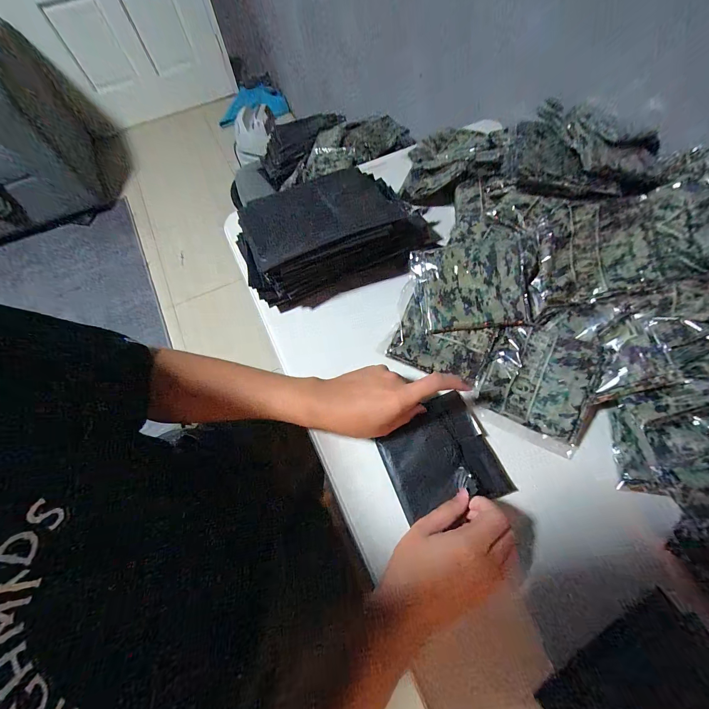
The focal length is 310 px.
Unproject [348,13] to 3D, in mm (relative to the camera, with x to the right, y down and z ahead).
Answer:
(-11, -593, 531)

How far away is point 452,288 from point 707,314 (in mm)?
268

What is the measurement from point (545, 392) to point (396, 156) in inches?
19.27

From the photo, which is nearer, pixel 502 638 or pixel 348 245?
pixel 502 638

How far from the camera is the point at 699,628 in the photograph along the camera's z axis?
0.959 feet

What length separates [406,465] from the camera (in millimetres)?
358

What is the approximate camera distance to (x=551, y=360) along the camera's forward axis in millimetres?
385

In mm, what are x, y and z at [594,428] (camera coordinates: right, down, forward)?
(297, 92, 378)

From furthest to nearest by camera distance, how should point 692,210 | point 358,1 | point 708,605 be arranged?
point 358,1 > point 692,210 > point 708,605

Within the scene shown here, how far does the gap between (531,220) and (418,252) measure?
154mm

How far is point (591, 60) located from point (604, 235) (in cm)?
62.1

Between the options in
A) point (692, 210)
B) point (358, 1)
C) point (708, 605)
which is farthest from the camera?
point (358, 1)

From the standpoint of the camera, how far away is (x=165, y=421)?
393 mm

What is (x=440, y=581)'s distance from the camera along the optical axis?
0.902 ft

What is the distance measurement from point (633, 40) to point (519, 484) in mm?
942

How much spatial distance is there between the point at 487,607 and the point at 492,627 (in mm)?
17

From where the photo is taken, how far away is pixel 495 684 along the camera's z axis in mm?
289

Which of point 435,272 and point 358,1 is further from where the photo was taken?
point 358,1

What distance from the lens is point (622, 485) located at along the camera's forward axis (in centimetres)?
35.1

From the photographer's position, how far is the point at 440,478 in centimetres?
35.2

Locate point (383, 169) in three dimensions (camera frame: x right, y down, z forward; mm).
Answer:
(54, -349, 577)

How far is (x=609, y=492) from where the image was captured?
35.1cm
